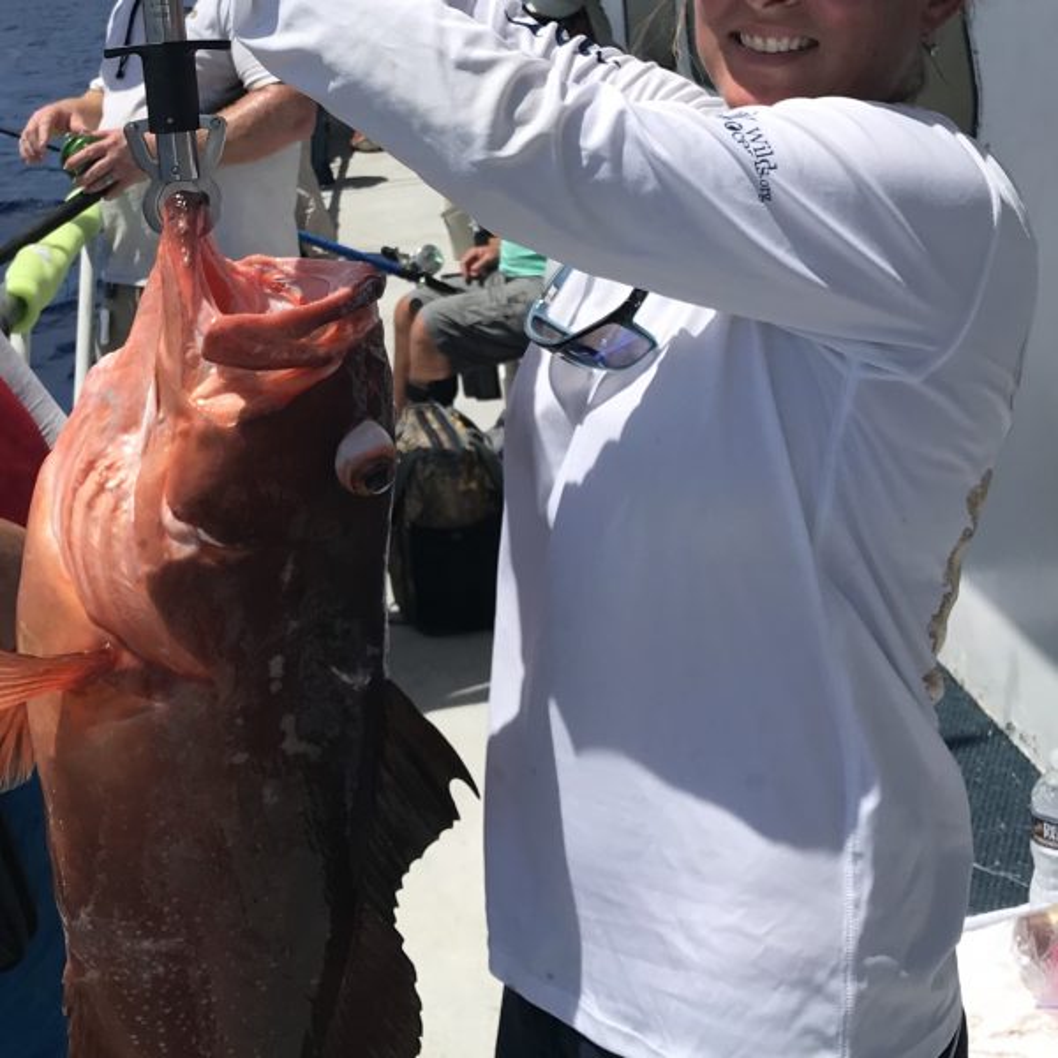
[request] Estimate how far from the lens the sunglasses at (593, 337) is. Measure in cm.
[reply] 208.1 cm or so.
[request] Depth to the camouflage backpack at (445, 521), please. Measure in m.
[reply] Roughly 4.169 m.
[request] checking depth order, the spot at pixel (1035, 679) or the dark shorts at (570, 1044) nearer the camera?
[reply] The dark shorts at (570, 1044) is nearer the lens.
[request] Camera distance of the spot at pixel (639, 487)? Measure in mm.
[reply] 2067 mm, roughly.
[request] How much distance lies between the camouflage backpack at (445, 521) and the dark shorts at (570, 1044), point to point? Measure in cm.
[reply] Best guess: 205.3 cm.
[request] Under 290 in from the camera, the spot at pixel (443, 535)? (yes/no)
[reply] Yes
